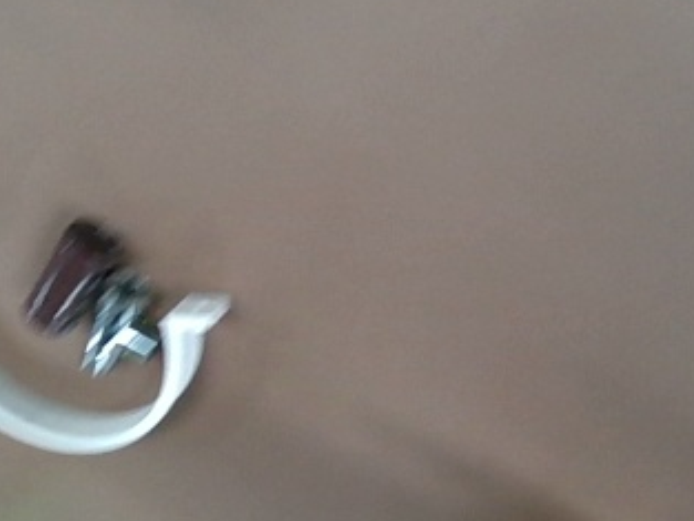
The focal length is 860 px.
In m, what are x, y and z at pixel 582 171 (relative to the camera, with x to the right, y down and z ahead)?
(0.104, -0.039, 0.384)

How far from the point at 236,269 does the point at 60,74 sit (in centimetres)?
12.5

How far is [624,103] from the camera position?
1.209 ft

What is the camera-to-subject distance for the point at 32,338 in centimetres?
49.5

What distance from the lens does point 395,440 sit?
467 mm

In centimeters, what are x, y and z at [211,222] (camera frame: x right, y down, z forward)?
(-6.8, -1.8, 43.7)

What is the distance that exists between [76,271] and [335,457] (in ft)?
0.570

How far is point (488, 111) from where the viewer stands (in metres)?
0.383

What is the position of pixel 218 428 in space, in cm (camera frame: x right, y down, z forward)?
(-7.4, 9.8, 49.2)

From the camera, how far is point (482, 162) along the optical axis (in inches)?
15.47

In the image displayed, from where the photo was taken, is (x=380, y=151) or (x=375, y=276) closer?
(x=380, y=151)

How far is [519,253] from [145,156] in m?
0.188

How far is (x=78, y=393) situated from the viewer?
0.504 metres

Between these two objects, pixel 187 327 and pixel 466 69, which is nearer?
pixel 466 69

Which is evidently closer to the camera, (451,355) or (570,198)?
(570,198)

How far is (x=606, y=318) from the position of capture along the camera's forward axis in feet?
1.344

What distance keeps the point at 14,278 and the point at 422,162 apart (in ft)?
0.787

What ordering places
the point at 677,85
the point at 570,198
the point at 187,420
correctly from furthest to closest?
1. the point at 187,420
2. the point at 570,198
3. the point at 677,85

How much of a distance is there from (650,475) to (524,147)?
19.0cm

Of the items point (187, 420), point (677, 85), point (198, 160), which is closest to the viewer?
point (677, 85)

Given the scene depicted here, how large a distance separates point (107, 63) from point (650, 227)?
0.262 metres

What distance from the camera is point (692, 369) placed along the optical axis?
16.17 inches

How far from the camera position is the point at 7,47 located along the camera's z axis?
0.423 meters
